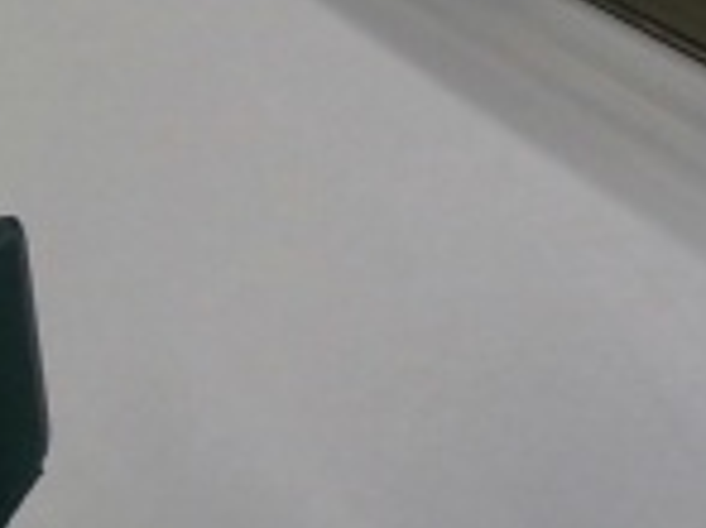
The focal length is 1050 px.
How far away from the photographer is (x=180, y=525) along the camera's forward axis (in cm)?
14.9

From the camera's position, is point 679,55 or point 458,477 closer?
point 458,477

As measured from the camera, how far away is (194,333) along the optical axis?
174mm

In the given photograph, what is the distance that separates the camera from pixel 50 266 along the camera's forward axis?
0.618ft

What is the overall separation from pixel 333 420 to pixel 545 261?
47 mm

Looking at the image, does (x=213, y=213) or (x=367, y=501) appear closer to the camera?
(x=367, y=501)

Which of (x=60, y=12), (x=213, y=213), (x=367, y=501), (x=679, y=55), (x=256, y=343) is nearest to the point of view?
(x=367, y=501)

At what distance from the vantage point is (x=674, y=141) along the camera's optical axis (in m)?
0.199

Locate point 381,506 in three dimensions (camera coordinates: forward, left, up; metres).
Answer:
(0.148, -0.004, -0.034)

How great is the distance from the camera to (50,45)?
24.1cm

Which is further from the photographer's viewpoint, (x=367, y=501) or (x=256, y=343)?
(x=256, y=343)

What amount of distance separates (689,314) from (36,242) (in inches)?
4.53

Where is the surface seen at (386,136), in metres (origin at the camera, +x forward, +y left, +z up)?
(0.207, -0.007, 0.026)

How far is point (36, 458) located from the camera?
91 millimetres

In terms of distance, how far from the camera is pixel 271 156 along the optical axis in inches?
8.12

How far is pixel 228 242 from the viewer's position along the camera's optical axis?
7.45 inches

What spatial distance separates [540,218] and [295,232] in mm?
44

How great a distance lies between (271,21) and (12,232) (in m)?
0.163

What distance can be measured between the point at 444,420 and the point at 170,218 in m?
0.068

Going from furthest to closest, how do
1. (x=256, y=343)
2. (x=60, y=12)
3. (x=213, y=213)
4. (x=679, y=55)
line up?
(x=60, y=12) > (x=679, y=55) > (x=213, y=213) > (x=256, y=343)

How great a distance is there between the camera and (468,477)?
0.150 m

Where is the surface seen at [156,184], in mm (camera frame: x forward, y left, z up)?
(203, 37, 15)

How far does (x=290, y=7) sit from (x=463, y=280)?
0.098 meters
